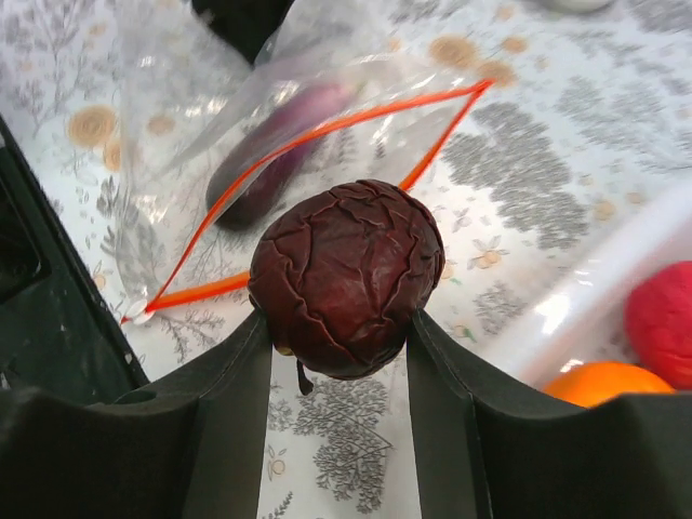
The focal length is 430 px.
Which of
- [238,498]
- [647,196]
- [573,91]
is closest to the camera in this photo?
[238,498]

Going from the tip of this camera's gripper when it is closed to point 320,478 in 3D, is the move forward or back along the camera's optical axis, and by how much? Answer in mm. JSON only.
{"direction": "forward", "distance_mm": 96}

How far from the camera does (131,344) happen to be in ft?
0.901

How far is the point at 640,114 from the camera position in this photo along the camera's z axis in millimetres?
335

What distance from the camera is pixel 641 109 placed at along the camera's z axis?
336 mm

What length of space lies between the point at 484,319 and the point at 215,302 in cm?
17.9

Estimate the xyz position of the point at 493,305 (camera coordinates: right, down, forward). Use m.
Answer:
(0.098, 0.027, 0.281)

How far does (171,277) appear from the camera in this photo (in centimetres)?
28.1

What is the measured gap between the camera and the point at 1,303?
0.941ft

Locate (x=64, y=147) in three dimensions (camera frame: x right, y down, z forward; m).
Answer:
(-0.222, -0.092, 0.331)

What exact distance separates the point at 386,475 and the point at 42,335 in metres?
0.241

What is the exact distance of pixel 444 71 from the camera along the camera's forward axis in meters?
0.352

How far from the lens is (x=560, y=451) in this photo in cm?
4.6

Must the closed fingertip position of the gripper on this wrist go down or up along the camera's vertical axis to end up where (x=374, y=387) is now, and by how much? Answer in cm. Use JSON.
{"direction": "down", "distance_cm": 5.7}

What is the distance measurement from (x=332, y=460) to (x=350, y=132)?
234 millimetres

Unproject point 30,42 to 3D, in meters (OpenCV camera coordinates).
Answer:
(-0.279, -0.196, 0.371)

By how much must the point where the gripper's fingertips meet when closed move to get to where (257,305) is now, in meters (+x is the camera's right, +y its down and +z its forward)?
(-0.027, -0.006, -0.012)

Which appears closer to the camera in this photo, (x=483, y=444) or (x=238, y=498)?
(x=483, y=444)

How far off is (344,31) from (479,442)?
38.4 cm

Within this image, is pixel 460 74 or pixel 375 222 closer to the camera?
pixel 375 222

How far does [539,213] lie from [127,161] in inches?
12.25

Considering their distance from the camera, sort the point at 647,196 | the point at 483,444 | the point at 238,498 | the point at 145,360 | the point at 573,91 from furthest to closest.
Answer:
the point at 573,91 > the point at 647,196 > the point at 145,360 > the point at 238,498 > the point at 483,444

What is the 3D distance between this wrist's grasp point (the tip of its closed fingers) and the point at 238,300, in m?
0.153

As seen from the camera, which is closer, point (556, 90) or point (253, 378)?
point (253, 378)

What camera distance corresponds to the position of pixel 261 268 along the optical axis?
138mm

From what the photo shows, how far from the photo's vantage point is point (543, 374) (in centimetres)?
26.3

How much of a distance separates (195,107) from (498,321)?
0.933 ft
